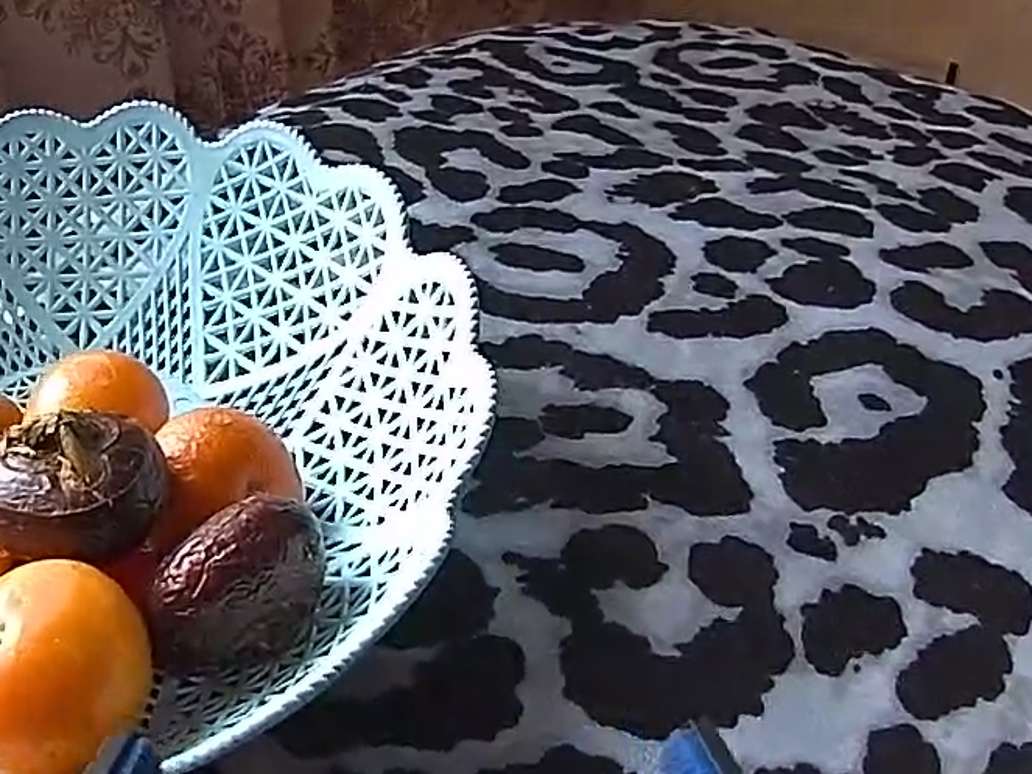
Input: Would a gripper moving from the large round orange at column 44, row 671 to the dark fruit at column 234, row 594 need to go rightward in the frame?
Output: Yes
Input: If I poke the left side of the large round orange at column 44, row 671, as seen in the image, does it move closer to the dark fruit at column 234, row 594?
Output: Yes
